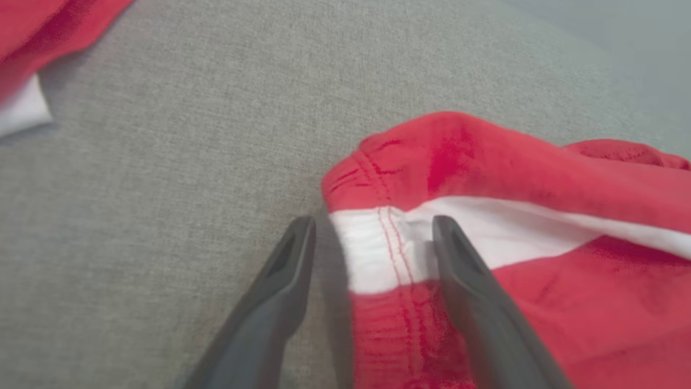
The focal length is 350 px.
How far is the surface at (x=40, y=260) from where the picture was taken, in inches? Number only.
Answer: 4.0
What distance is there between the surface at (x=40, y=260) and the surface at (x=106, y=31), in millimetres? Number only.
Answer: 89
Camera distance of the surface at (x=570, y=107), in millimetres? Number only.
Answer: 222
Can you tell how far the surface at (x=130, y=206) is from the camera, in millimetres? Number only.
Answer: 114
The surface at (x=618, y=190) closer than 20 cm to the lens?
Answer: Yes.
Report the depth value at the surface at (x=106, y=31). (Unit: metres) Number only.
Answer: 0.140
